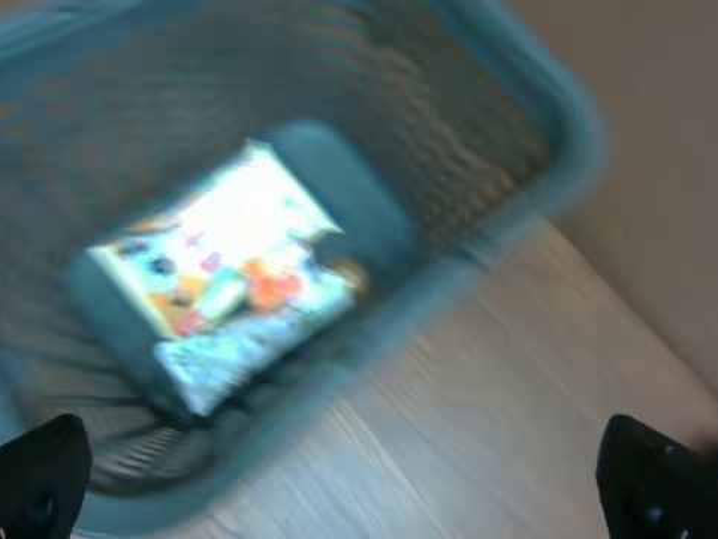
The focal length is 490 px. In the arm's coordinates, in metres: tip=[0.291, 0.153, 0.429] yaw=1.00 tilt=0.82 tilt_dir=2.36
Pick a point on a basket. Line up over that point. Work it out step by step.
Basket: pixel (36, 126)
Spot straight below the gripper: (259, 441)
Gap right in the image ≈ -0.171 m
Gap up in the image ≈ 0.215 m
Image right, in the arm's axes = (cos(yaw), sin(yaw)) = (cos(1.00), sin(1.00)) = (0.540, 0.841)
Image up, in the arm's axes = (-sin(yaw), cos(yaw)) = (-0.841, 0.540)
Move = gap right × image right + gap up × image up = -0.171 × (0.540, 0.841) + 0.215 × (-0.841, 0.540) = (-0.273, -0.028) m
Goal = tip + move = (0.291, 0.153) + (-0.273, -0.028) = (0.018, 0.125) m
Distance to move = √((-0.273)² + (-0.028)²) = 0.274 m
Lined up to begin with (within 0.02 m)? 0.274 ≥ 0.02, so no
